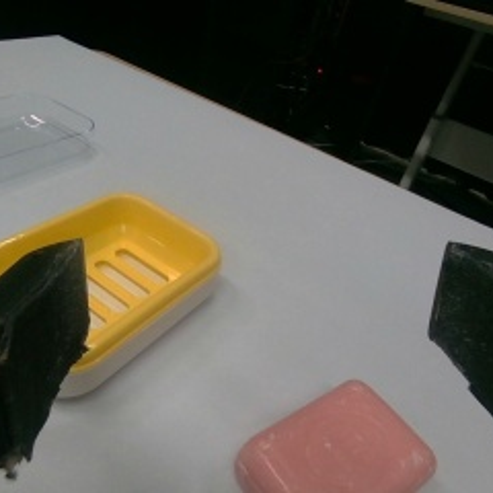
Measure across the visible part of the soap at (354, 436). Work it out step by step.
Real size ≈ 7.5 cm
Edge pixels: (253, 436), (418, 436)
Apparent size = 418 - 253 = 165 px
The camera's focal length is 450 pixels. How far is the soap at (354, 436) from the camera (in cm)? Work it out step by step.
Distance = focal length · real size / apparent size = 450 · 7.5 / 165 = 20.5 cm
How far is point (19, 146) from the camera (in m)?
0.401
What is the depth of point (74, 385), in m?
0.203
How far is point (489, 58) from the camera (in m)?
1.539
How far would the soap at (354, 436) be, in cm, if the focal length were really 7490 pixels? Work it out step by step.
Distance = focal length · real size / apparent size = 7490 · 7.5 / 165 = 340.5 cm
